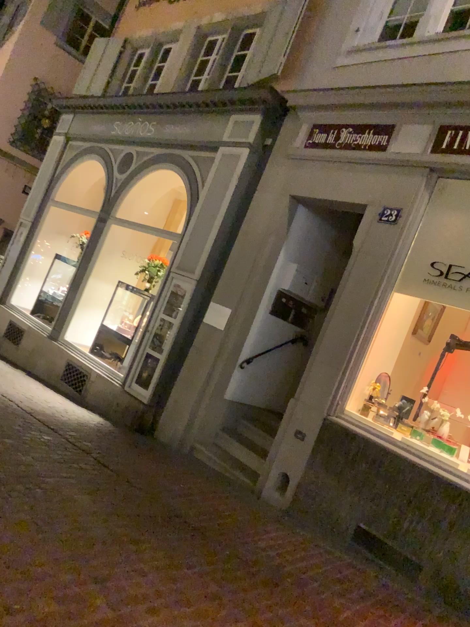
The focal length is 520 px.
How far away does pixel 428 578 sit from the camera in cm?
375

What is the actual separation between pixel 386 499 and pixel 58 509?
8.19ft

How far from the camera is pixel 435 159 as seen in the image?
4.64 m

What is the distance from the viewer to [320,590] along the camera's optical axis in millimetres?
3340

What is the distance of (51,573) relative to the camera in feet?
8.03

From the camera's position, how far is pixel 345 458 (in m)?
4.45

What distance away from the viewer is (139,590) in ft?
8.44

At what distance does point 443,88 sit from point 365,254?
62.9 inches

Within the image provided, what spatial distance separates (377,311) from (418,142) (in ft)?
5.32

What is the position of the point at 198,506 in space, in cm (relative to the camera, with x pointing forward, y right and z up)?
(418, -29, -161)

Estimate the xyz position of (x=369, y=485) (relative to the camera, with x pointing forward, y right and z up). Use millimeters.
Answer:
(4250, 1109, -1459)

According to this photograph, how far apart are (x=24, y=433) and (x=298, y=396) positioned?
8.14 ft

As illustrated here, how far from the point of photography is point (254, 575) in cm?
325

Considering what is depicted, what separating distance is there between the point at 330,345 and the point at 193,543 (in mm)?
2232

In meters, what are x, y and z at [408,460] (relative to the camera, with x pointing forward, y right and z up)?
(4.10, 1.38, -1.21)

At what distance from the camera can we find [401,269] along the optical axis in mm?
4754

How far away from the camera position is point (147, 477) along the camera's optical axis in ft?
14.8
